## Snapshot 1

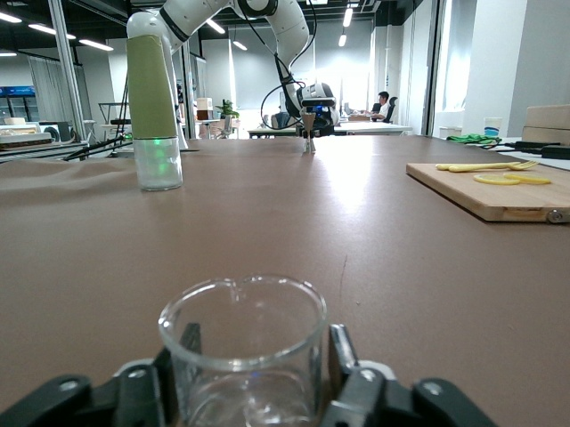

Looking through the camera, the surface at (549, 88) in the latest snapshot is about 2547 millimeters away.
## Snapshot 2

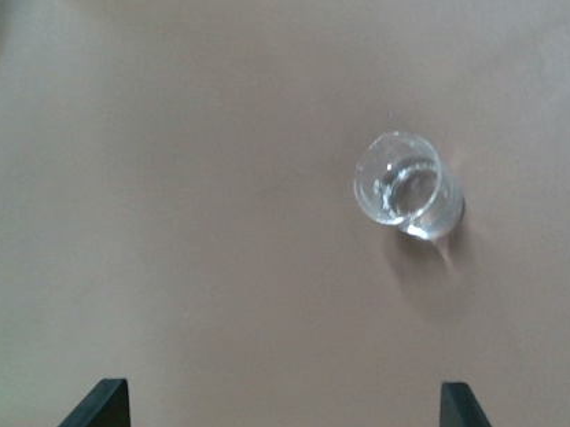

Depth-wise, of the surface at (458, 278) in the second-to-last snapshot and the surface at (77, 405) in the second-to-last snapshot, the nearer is the surface at (77, 405) in the second-to-last snapshot.
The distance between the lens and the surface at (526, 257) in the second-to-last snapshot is 277 millimeters.
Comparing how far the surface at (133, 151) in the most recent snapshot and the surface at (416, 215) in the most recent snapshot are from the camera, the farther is the surface at (133, 151) in the most recent snapshot.
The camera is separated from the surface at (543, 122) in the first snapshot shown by 1082 millimeters.
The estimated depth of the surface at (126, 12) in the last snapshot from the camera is 515 millimeters.
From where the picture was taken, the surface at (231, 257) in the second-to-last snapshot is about 290 millimeters away.
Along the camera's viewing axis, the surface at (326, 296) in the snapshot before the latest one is 224 millimeters out.
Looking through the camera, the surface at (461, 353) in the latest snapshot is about 293 millimeters away.
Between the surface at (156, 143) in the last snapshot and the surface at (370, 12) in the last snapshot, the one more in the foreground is the surface at (370, 12) in the last snapshot.
